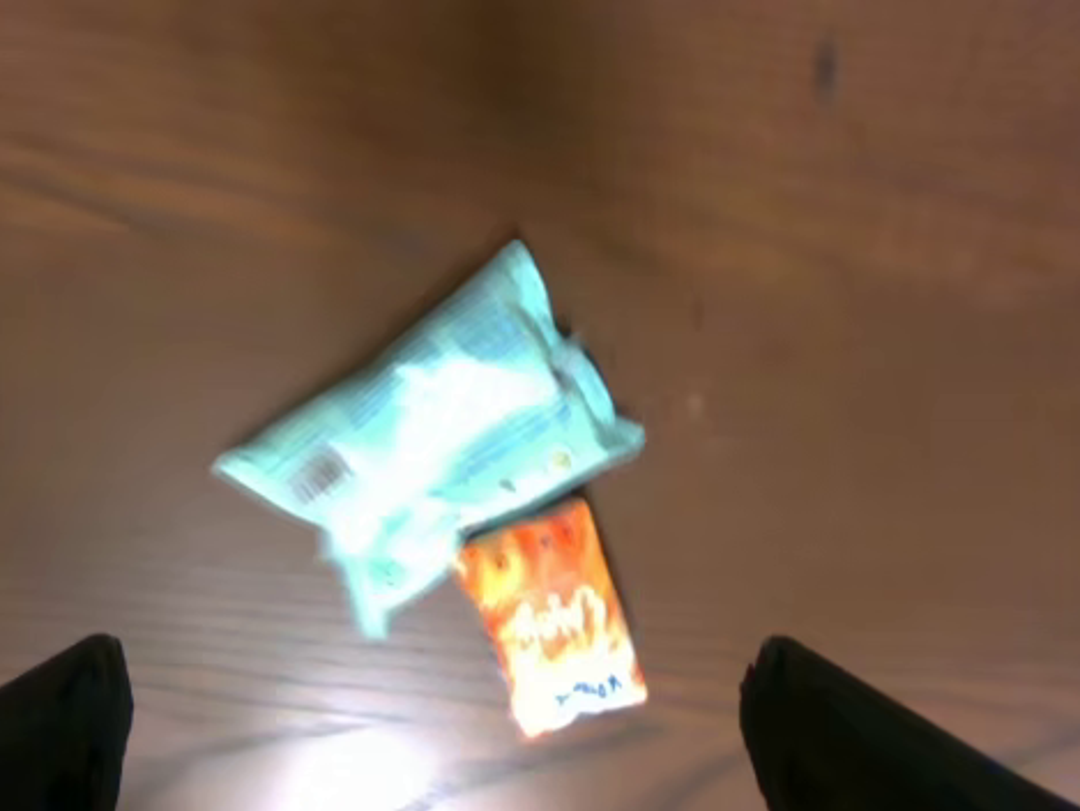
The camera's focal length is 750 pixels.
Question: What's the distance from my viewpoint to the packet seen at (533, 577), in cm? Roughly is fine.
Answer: 26 centimeters

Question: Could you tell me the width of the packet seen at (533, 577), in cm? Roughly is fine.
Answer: 5 centimeters

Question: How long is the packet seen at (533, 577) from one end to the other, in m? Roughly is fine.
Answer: 0.07 meters

